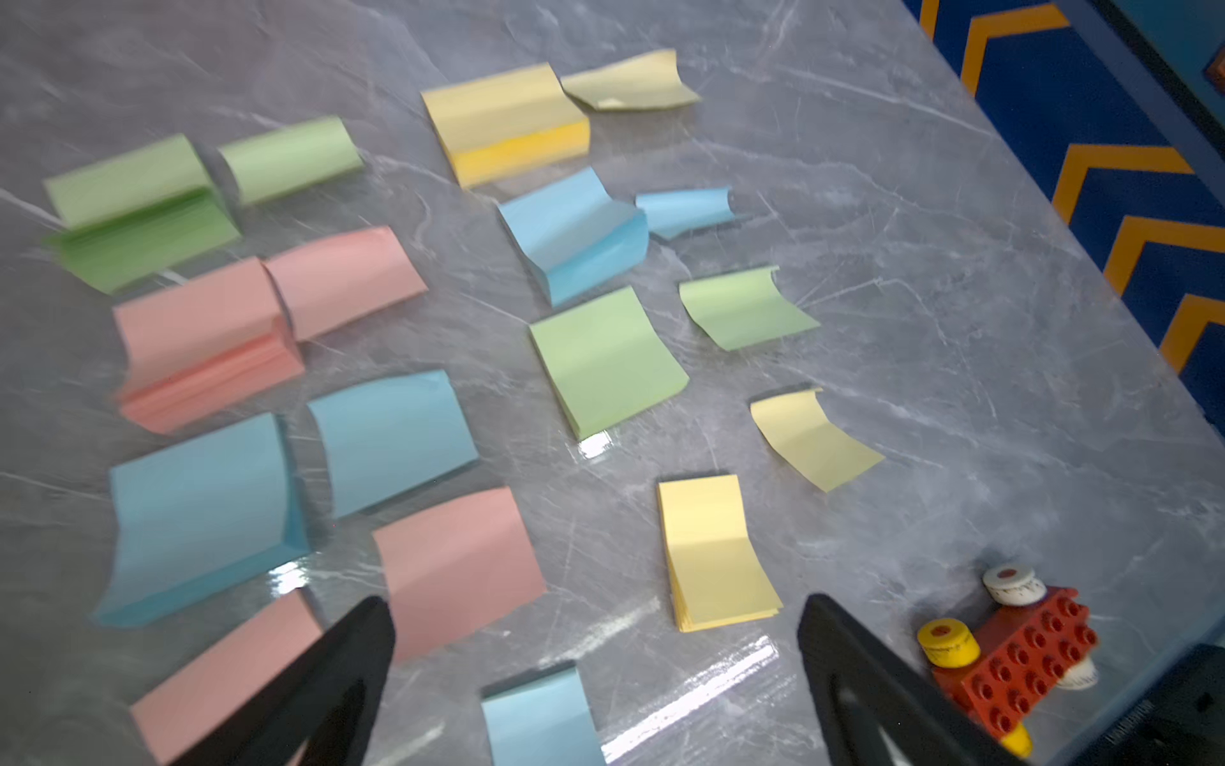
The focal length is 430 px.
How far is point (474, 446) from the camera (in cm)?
24.8
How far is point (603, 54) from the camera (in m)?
0.368
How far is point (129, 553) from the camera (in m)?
0.209
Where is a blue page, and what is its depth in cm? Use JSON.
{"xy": [393, 426], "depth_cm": 24.8}
